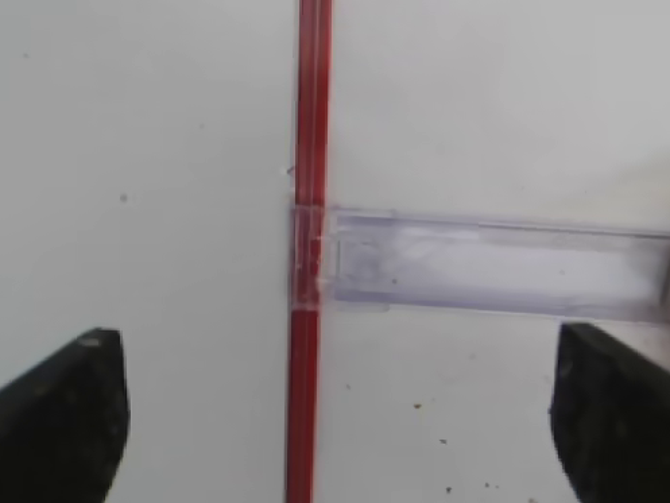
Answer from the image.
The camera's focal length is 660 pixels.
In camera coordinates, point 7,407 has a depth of 9.0 centimeters.
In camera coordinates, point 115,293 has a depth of 25.0 centimeters.
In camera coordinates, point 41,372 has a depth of 10.0 centimeters.
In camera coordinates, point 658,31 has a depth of 20.7 centimeters.
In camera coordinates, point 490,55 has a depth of 21.2 centimeters.
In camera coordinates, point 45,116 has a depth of 22.7 centimeters.
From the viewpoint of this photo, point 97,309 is 25.3 centimeters away.
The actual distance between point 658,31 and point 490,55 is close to 5.2 centimeters.
